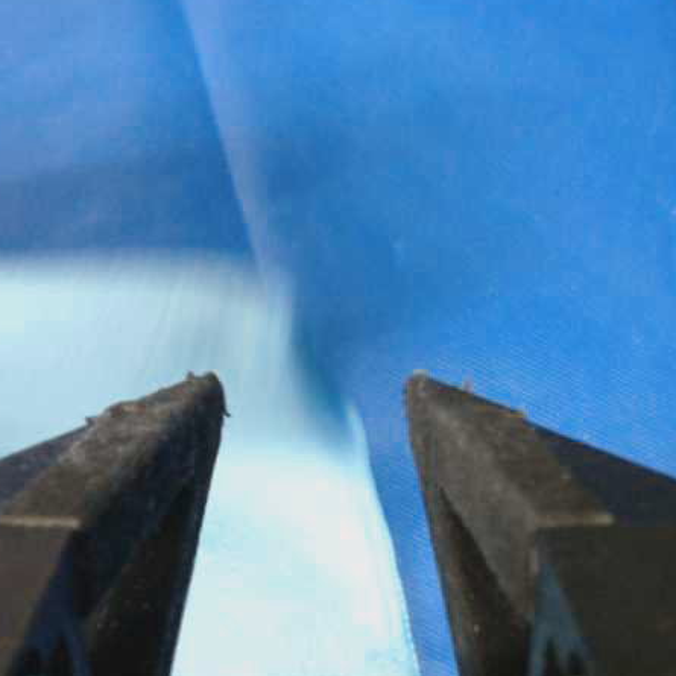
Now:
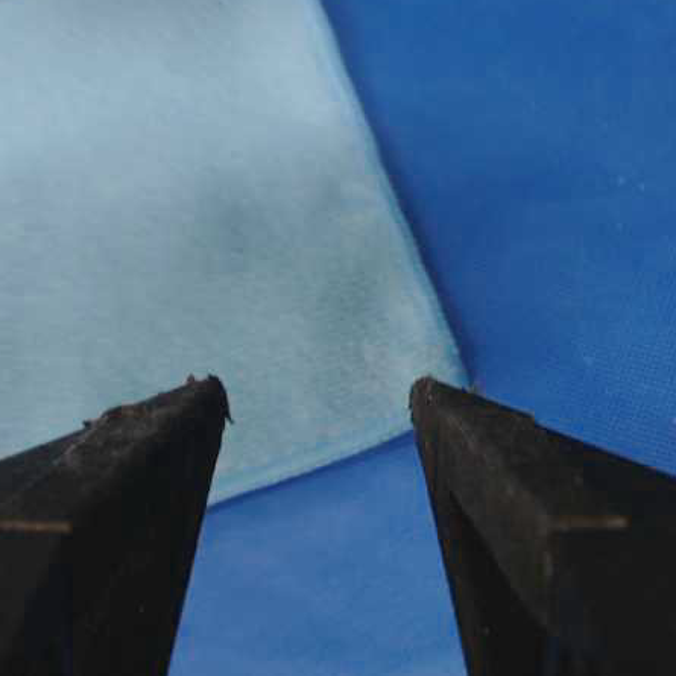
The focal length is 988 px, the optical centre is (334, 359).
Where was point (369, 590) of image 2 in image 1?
out of view
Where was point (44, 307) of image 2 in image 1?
hidden
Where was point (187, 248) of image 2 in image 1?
hidden
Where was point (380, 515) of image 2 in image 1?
out of view
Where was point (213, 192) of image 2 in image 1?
hidden
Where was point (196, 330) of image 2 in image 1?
hidden
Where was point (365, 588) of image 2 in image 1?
out of view
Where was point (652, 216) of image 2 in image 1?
hidden
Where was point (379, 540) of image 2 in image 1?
out of view
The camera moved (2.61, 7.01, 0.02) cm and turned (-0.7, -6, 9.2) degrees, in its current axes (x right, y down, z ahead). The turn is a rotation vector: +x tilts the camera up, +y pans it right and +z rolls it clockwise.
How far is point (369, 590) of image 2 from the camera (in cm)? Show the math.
In image 1: out of view, so can't triangulate
Estimated depth ≈ 23.6 cm
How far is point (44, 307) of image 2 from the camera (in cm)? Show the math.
In image 1: hidden, so can't triangulate
Estimated depth ≈ 24.7 cm
